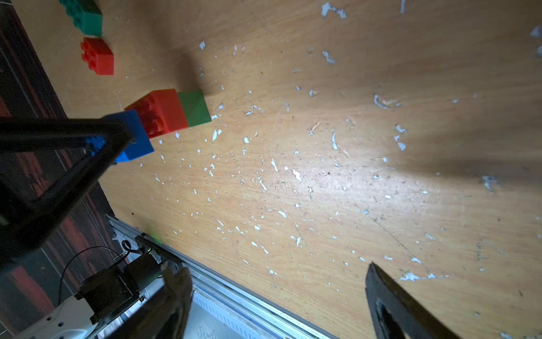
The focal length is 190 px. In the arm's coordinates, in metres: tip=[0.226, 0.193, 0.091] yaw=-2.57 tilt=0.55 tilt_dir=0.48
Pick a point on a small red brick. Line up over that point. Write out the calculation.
Small red brick: at (98, 55)
Going straight down, the gripper lands at: (328, 194)
Gap right in the picture: about -0.318 m
Gap up in the picture: about 0.110 m
Picture right, in the arm's axes = (cos(yaw), sin(yaw)) = (cos(-2.57), sin(-2.57)) = (-0.841, -0.541)
Picture up, in the arm's axes = (-sin(yaw), cos(yaw)) = (0.541, -0.841)
Move = gap right * picture right + gap up * picture up = -0.318 * (-0.841, -0.541) + 0.110 * (0.541, -0.841) = (0.327, 0.080) m
Target = tip + move = (0.226, 0.193) + (0.327, 0.080) = (0.553, 0.273) m
Length of the move = sqrt(0.327^2 + 0.080^2) = 0.337 m
Lined up before moving (within 0.02 m)? 0.337 >= 0.02, so no
